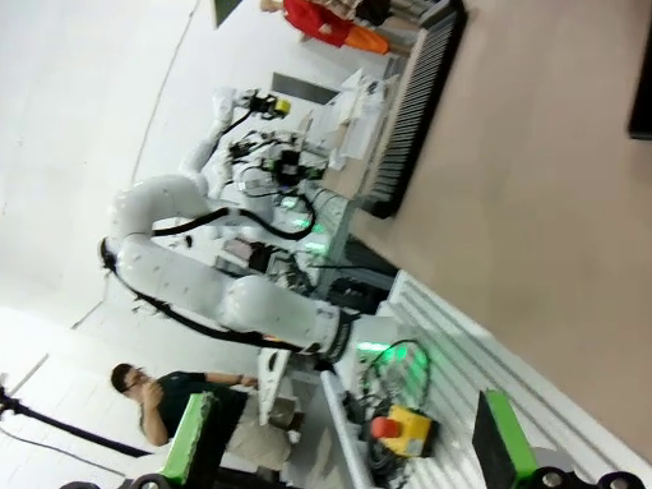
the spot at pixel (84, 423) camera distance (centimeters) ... 300.1
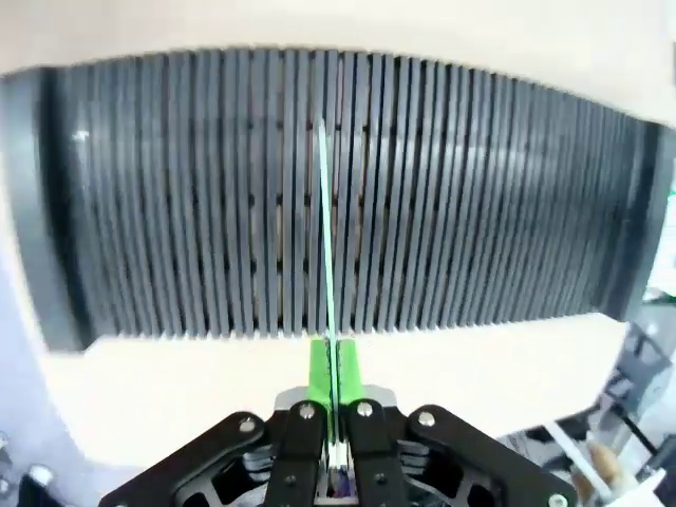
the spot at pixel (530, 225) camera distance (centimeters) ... 24.7
